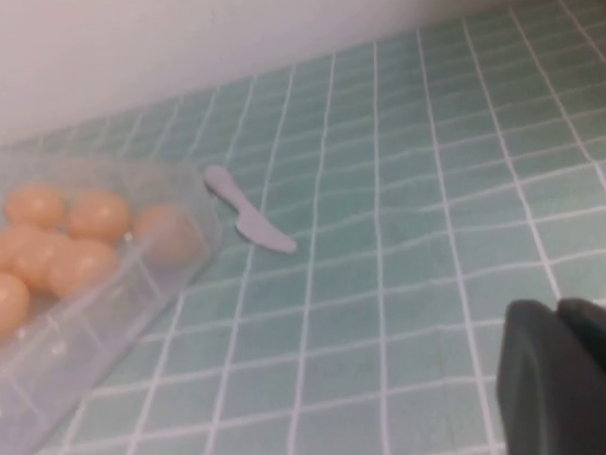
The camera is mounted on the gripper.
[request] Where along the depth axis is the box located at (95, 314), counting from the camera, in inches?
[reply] 15.8 inches
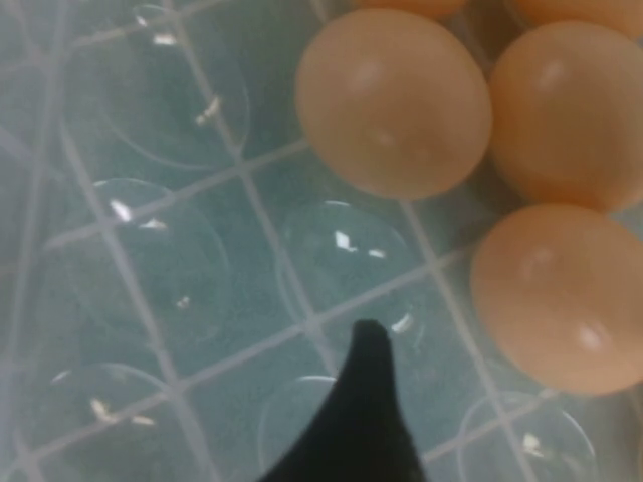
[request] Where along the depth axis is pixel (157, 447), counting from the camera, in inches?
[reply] 6.4 inches
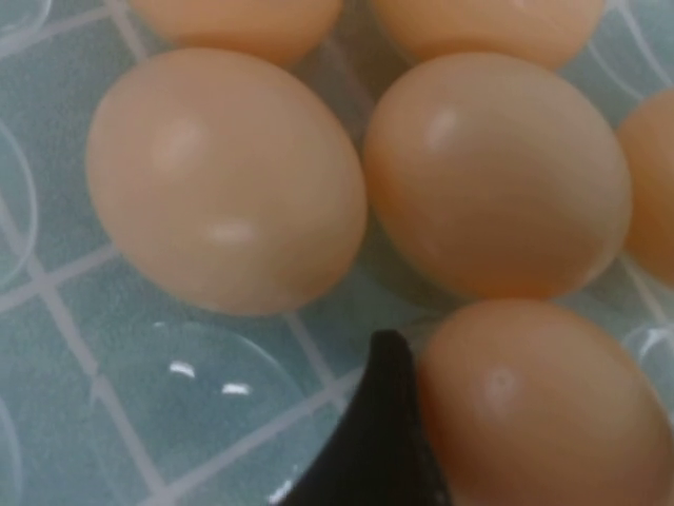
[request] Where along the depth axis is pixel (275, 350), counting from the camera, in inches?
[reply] 5.4 inches
